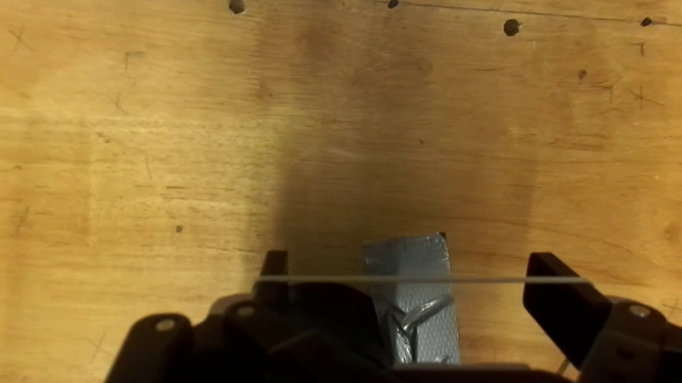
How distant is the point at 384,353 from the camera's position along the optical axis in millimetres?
256

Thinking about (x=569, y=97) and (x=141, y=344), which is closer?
(x=141, y=344)

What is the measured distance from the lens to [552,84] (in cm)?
26.5

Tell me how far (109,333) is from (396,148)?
0.201m

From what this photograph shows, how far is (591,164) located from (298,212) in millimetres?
172

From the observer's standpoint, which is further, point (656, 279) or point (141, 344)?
point (656, 279)

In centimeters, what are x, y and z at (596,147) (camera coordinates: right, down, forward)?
(14.7, -2.5, 26.6)

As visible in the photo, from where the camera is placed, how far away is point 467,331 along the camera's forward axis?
0.871ft

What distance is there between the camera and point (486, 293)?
0.871ft

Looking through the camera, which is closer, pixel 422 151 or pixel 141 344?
pixel 141 344

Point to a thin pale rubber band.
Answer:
(419,280)

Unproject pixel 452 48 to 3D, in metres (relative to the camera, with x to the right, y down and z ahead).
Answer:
(0.063, -0.082, 0.262)

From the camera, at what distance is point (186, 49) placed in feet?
0.839

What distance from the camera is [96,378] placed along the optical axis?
0.259 m

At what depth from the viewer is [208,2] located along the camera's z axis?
0.256 m

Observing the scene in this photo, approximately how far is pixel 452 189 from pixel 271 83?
12.1 centimetres

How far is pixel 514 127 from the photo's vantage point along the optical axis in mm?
264
